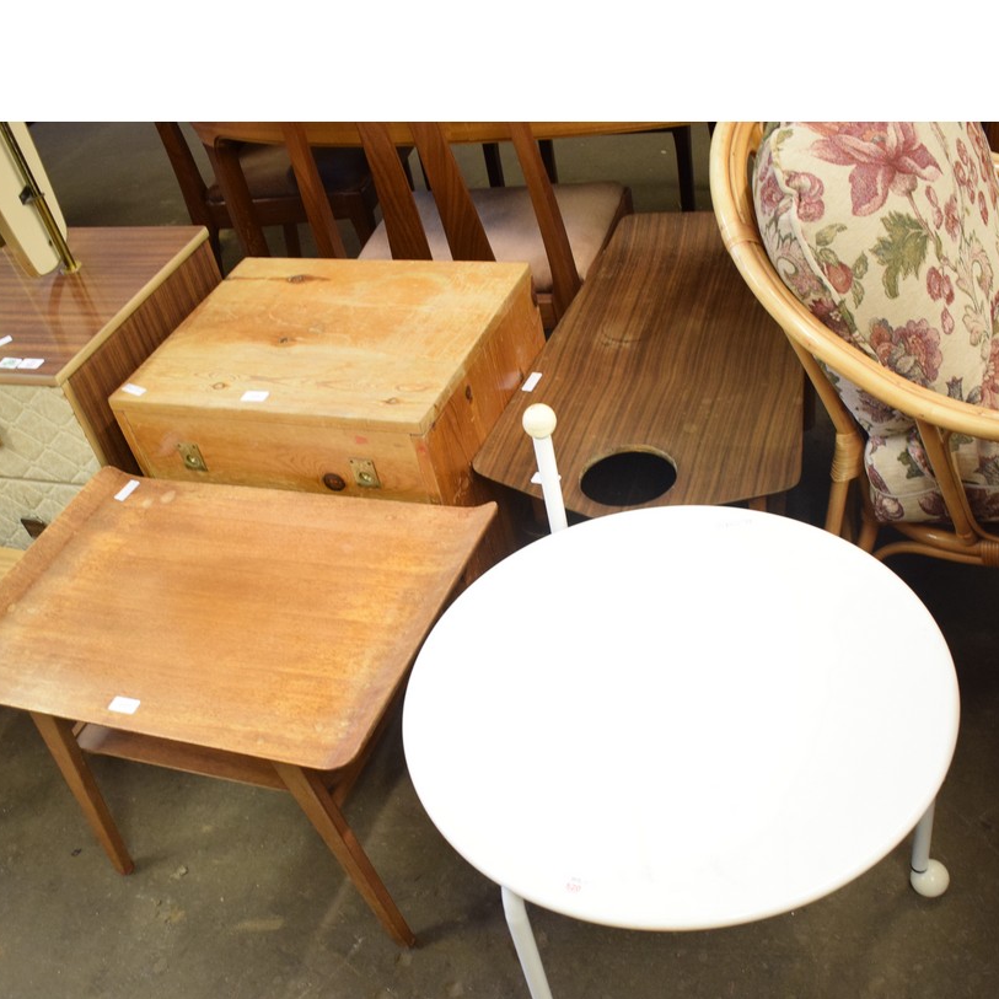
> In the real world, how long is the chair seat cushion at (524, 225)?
Around 0.44 metres long.
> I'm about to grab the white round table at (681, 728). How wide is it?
Something like 0.57 metres.
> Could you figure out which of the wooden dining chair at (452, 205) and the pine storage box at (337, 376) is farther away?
I'd go with the wooden dining chair.
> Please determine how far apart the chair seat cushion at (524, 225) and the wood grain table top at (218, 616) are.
0.99 metres
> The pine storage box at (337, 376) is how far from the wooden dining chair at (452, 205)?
About 0.49 metres.
